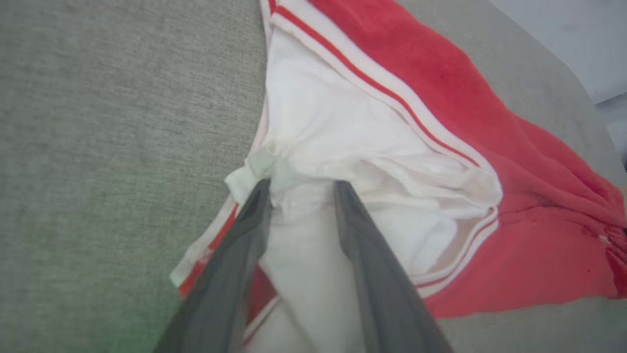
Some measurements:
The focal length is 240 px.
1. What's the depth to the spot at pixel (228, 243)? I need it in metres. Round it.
0.07 m
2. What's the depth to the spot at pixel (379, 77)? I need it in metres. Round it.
0.15 m
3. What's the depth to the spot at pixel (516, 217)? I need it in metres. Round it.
0.18 m
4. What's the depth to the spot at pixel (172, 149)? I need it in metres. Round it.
0.10 m
